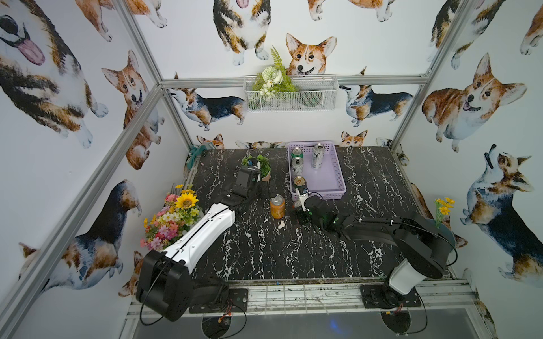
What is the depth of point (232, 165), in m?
1.17
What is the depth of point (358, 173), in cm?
113.1
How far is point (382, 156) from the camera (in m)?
1.21
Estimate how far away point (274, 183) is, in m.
0.76
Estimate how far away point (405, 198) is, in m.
1.03
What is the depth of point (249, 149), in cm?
125.5
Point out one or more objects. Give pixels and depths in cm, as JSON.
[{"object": "green soda can", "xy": [296, 151], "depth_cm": 107.4}]
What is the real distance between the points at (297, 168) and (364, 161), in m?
0.44
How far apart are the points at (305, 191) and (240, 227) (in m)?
0.37
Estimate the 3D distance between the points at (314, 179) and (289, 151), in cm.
20.3
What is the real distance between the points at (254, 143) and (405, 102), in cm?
82.9
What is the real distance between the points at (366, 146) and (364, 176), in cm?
24.3
